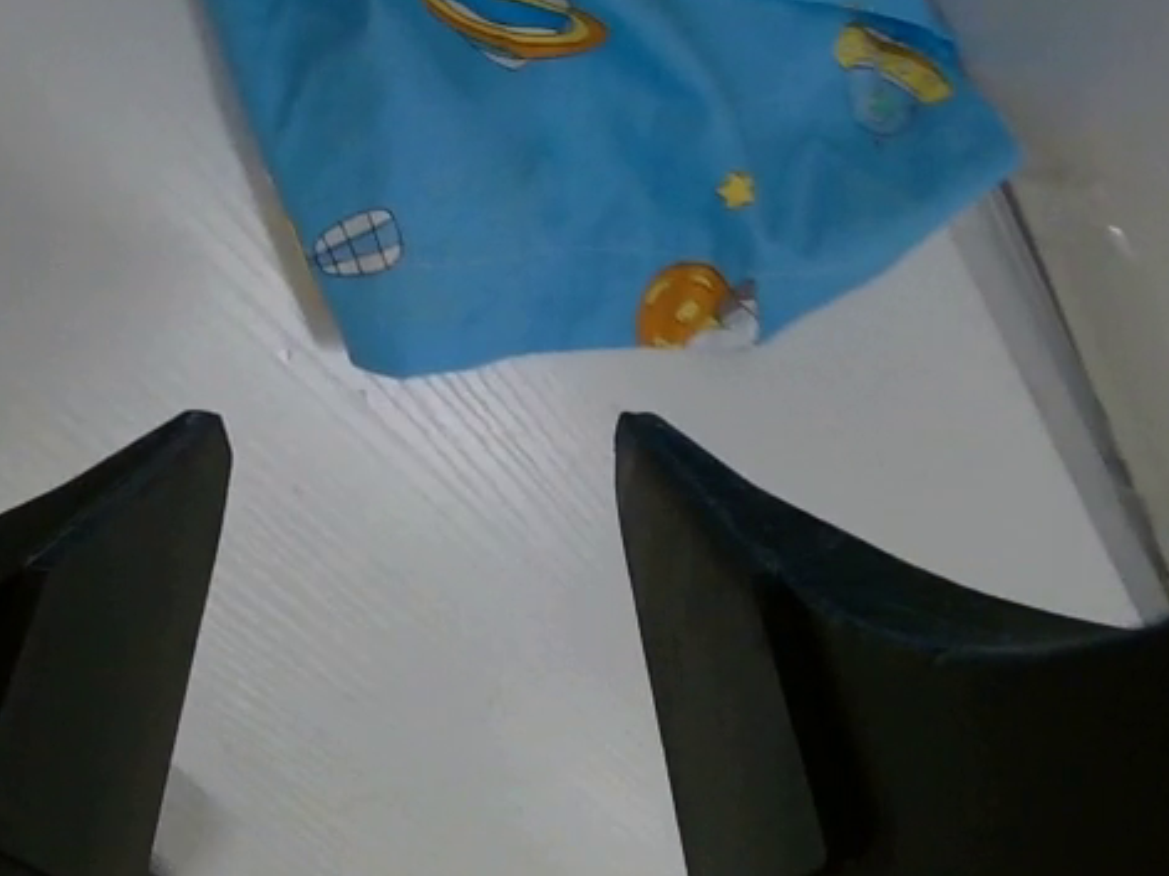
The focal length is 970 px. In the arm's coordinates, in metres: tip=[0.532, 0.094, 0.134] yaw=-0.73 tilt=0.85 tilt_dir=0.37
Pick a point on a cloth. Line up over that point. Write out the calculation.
Cloth: at (591, 60)
Spot straight below the gripper: (229, 329)
Error right in the picture ≈ 0.098 m
Error up in the picture ≈ 0.069 m
Picture right, in the arm's axes = (cos(yaw), sin(yaw)) = (cos(-0.73), sin(-0.73)) = (0.745, -0.667)
Picture up, in the arm's axes = (-sin(yaw), cos(yaw)) = (0.667, 0.745)
Move = error right × picture right + error up × picture up = 0.098 × (0.745, -0.667) + 0.069 × (0.667, 0.745) = (0.119, -0.014) m
New position = tip + move = (0.532, 0.094) + (0.119, -0.014) = (0.651, 0.080) m
Distance to move = √(0.119² + (-0.014)²) = 0.120 m
Lined up before the move (within 0.02 m)? 0.120 ≥ 0.02, so no
